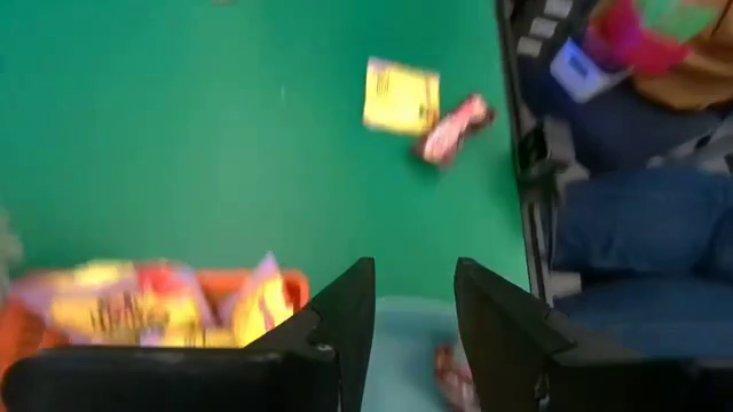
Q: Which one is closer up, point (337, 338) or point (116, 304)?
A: Point (337, 338) is in front.
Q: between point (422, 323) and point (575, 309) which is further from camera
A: Farther: point (575, 309)
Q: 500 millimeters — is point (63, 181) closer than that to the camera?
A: Yes
